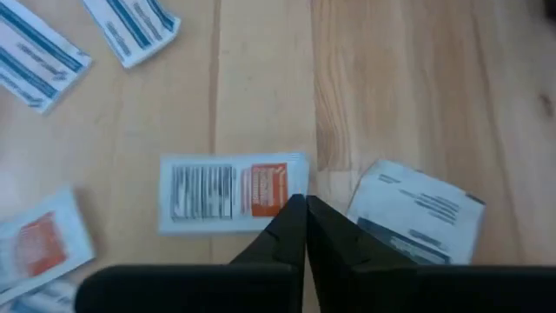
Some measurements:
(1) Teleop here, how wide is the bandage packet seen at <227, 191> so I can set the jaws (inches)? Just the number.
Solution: 1.2
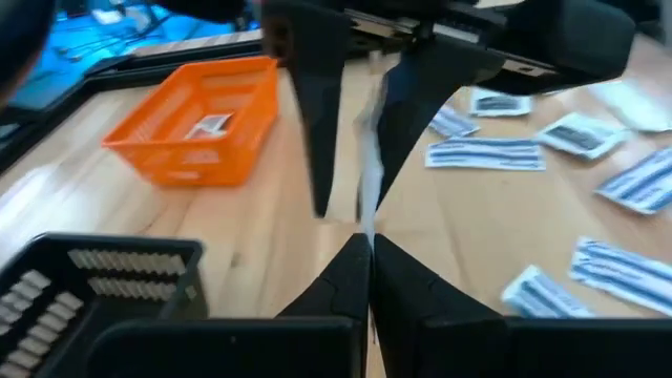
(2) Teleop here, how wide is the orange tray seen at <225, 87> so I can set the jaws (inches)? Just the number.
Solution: 5.6
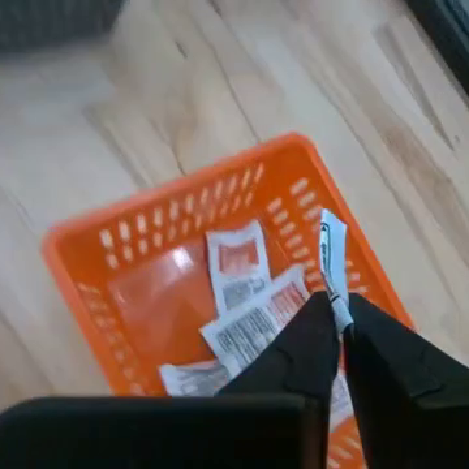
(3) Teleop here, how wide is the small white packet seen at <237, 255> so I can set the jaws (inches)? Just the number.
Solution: 1.1
